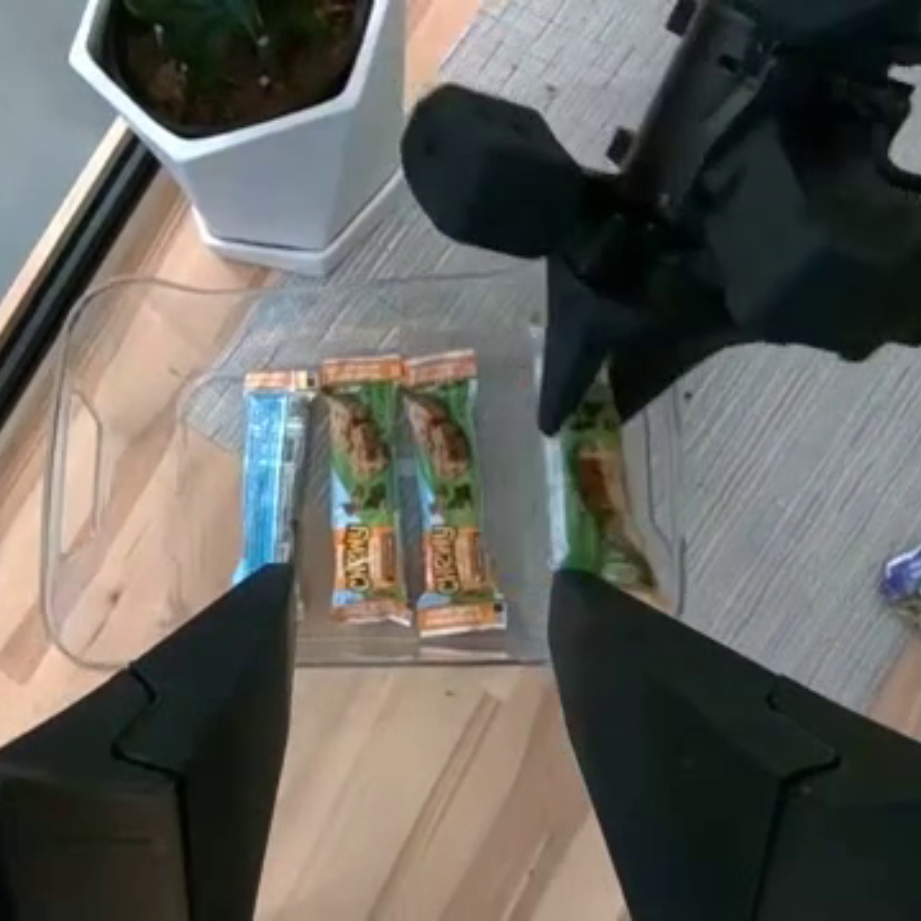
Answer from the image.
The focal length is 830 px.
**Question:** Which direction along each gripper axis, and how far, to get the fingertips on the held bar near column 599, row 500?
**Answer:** Right by 0.082 meters, then down by 0.067 meters, then forward by 0.205 meters

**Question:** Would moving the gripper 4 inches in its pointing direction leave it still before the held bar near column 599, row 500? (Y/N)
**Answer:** Y

